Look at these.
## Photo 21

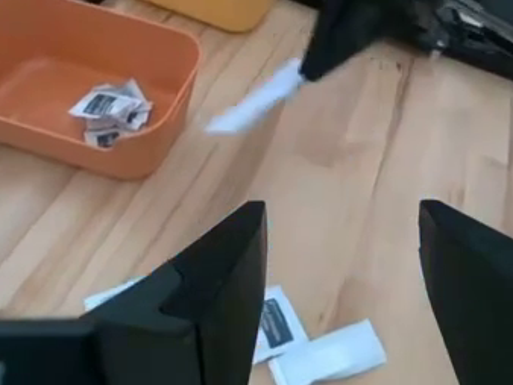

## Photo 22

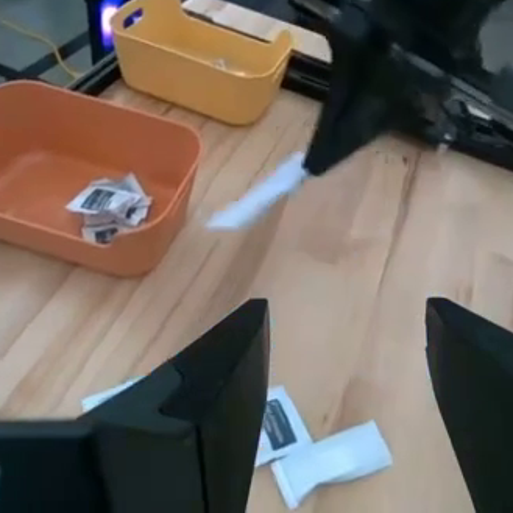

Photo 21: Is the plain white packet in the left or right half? right
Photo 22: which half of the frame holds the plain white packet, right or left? right
